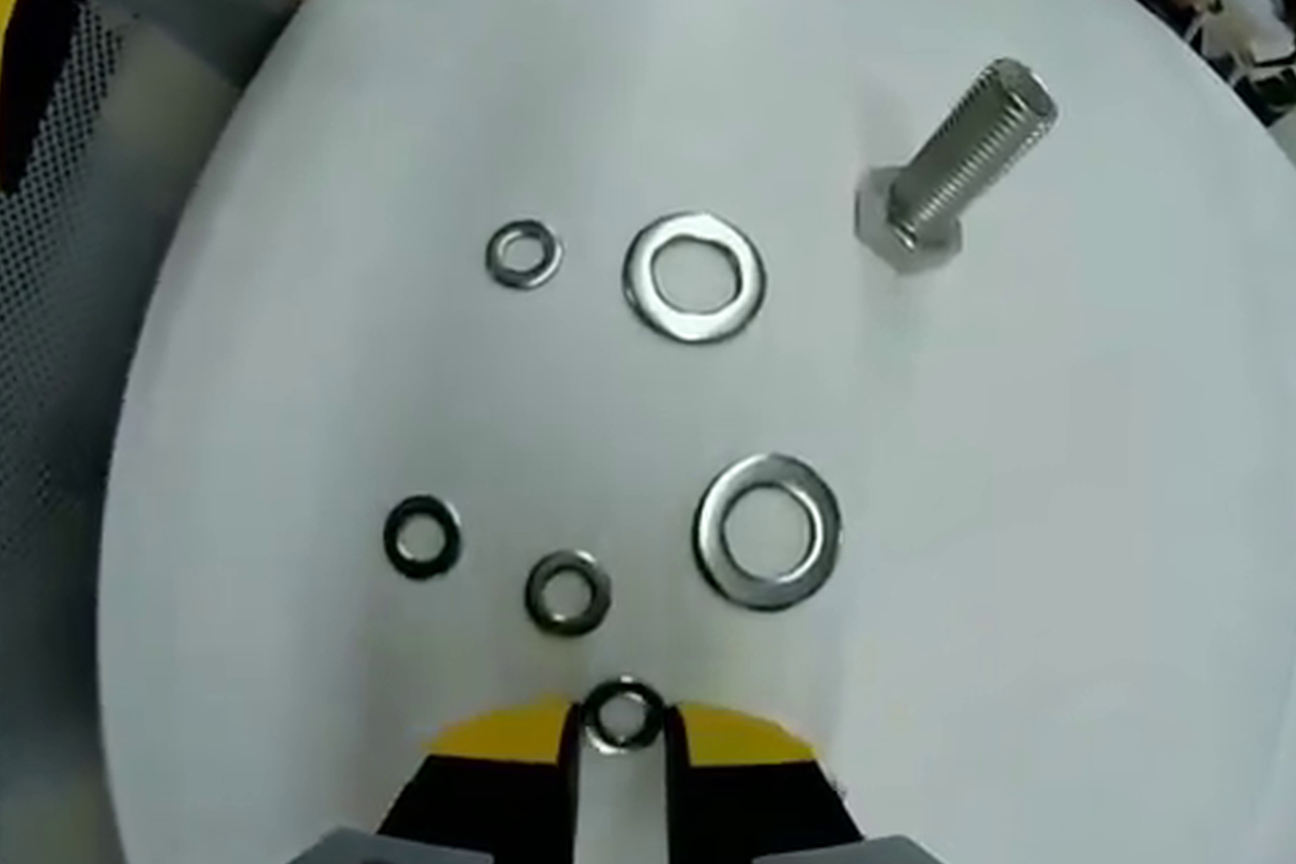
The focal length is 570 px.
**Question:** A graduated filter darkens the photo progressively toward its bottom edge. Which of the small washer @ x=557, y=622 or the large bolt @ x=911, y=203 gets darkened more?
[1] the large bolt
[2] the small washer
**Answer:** 2

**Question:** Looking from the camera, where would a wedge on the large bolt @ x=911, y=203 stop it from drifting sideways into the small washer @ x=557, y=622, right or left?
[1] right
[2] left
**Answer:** 2

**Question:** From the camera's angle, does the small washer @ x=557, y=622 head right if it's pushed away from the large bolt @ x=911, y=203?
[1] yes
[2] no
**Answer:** 2

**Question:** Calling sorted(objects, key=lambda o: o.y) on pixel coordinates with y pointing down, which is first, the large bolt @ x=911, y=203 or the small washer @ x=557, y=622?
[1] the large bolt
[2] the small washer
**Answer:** 1

